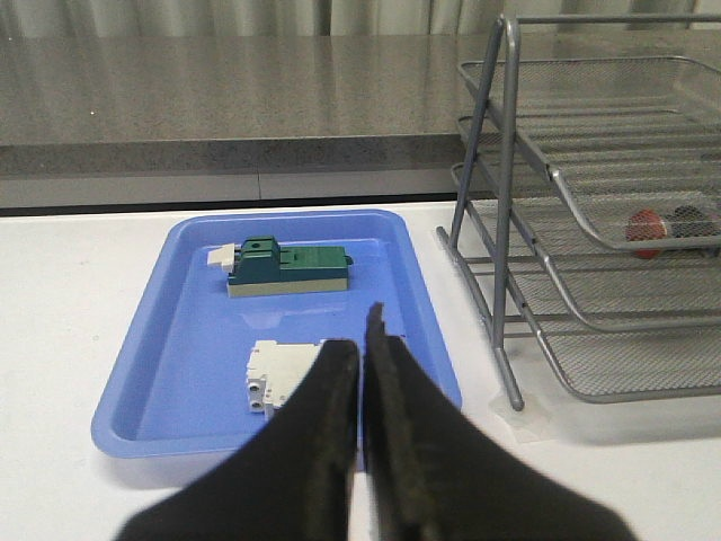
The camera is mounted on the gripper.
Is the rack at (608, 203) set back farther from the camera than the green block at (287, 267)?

no

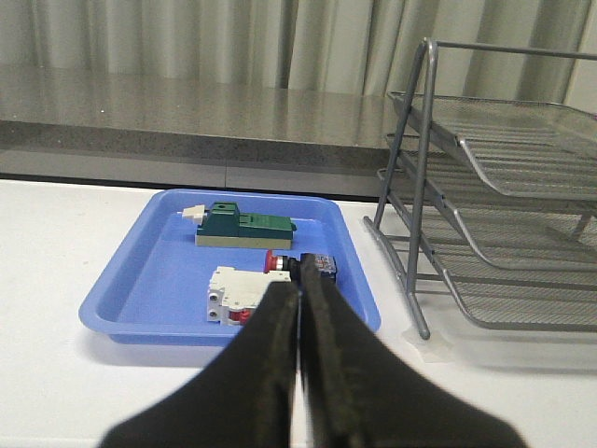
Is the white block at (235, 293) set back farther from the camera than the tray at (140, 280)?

no

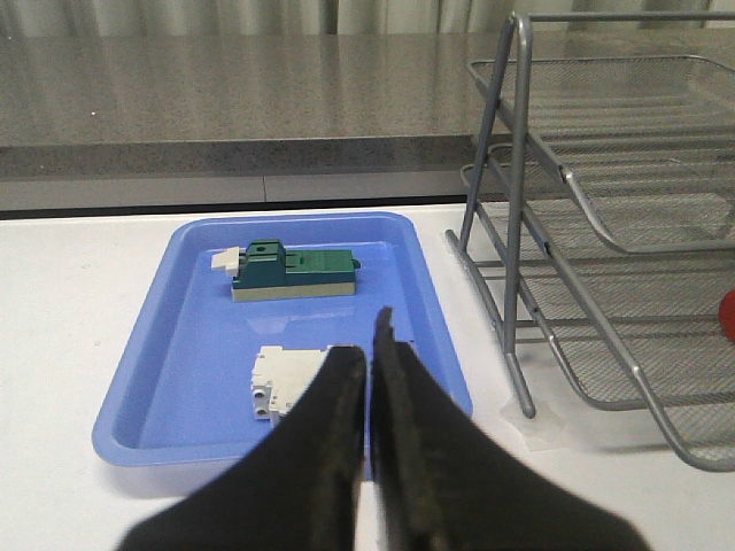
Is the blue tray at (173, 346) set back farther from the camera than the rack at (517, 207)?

yes

